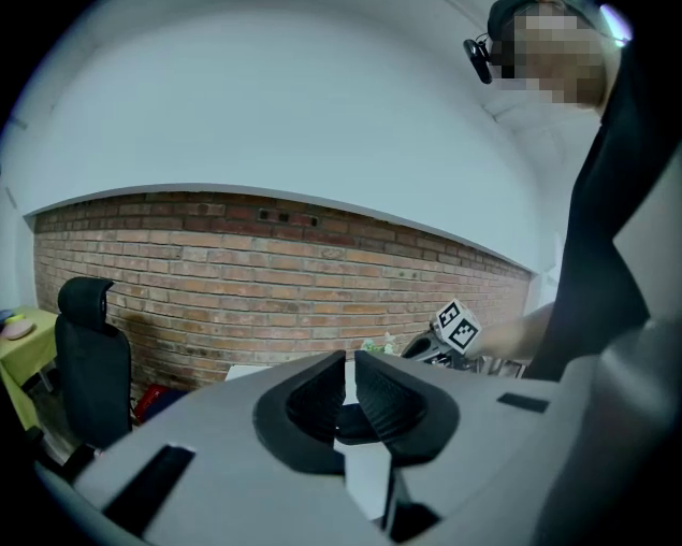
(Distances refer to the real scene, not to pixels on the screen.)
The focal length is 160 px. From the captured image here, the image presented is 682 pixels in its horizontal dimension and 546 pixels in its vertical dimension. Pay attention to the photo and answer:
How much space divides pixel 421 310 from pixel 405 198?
2.003ft

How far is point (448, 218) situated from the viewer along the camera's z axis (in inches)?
26.33

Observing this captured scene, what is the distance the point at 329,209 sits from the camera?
638 mm

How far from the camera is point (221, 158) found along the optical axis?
1.222ft

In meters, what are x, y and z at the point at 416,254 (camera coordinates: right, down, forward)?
(0.393, -0.099, 0.797)

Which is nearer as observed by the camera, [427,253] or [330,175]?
[330,175]

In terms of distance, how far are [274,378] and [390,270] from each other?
743 millimetres

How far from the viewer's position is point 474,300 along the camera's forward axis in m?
1.030

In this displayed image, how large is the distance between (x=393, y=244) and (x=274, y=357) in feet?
2.468

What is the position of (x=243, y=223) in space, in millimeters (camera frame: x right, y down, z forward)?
(-370, -189, 546)

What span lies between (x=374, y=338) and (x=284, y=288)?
498 millimetres

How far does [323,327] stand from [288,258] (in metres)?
0.331

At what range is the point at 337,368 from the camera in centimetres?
9.5

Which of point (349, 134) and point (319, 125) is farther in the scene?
point (349, 134)

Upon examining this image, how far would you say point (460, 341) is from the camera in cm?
26.6

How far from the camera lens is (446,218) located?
2.175ft

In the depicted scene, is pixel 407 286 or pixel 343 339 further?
pixel 407 286

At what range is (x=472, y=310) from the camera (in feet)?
3.399

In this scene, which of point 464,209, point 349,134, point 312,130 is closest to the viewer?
point 312,130

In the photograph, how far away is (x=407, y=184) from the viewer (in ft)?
1.896

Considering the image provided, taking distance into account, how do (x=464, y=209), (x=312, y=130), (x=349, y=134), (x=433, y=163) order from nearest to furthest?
(x=312, y=130)
(x=349, y=134)
(x=433, y=163)
(x=464, y=209)

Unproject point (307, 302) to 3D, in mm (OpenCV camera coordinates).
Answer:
(-138, 122, 655)

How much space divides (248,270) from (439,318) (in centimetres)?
63.8
